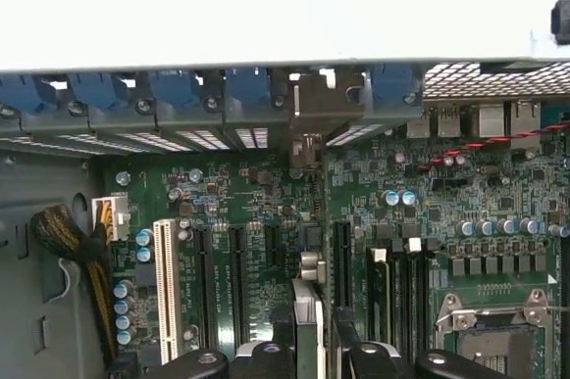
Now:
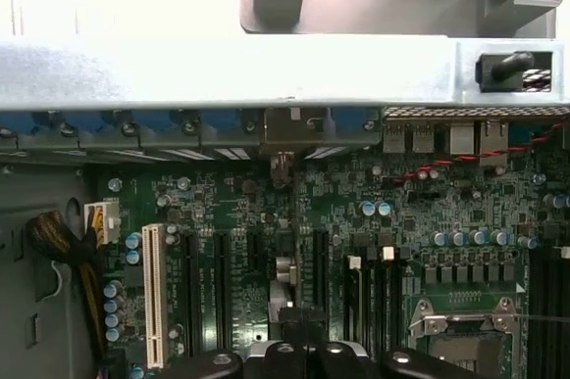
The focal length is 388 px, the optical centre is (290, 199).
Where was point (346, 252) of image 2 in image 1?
[369, 244]
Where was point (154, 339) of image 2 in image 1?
[168, 341]
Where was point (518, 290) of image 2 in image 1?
[550, 281]
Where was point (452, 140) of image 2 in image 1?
[481, 122]
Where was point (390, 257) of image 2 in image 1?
[417, 248]
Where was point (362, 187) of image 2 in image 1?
[384, 176]
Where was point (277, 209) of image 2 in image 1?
[295, 200]
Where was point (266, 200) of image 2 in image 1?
[283, 191]
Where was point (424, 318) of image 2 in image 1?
[452, 313]
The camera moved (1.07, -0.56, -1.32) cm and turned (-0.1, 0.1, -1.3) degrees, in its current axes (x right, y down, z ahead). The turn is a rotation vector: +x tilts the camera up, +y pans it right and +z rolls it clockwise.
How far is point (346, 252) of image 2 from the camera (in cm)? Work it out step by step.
Match in image 1: (369, 244)
Lens distortion: small
Corrected for the turn = (369, 244) rotated by (0.1, -0.1, 1.3) degrees = (367, 245)
Disparity in x = 367 - 346 = 21 px
Pixels from centre = 367 - 290 = 77 px
Depth = (focal length · move right - pixels from centre · move ahead) / disparity = (388 · 1.07 - 77 · (-1.32)) / 21 = (415.16 - (-101.64)) / 21 = 516.8 / 21 = 24.6 cm
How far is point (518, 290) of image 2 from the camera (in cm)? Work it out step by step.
Match in image 1: (550, 281)
Lens distortion: small
Corrected for the turn = (550, 281) rotated by (0.1, -0.1, 1.3) degrees = (547, 286)
Disparity in x = 547 - 518 = 29 px
Pixels from centre = 547 - 290 = 257 px
Depth = (focal length · move right - pixels from centre · move ahead) / disparity = (388 · 1.07 - 257 · (-1.32)) / 29 = (415.16 - (-339.24)) / 29 = 754.4 / 29 = 26.0 cm
